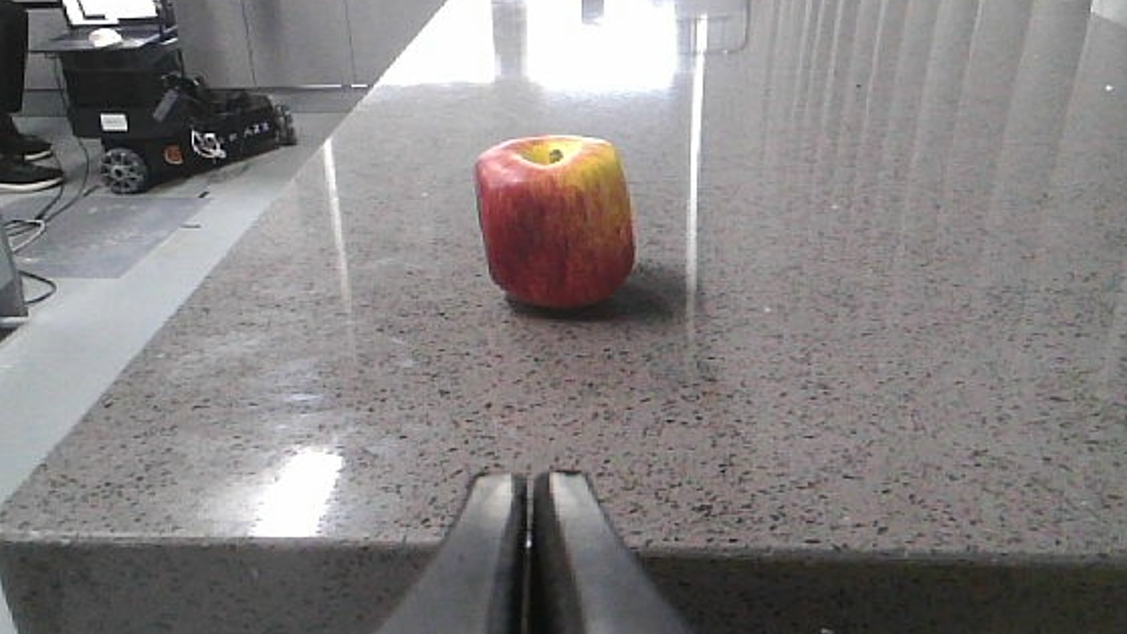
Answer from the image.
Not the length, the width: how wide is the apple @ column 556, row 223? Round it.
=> My estimate is 6 cm.
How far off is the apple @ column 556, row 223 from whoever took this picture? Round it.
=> Somewhere near 39 cm.
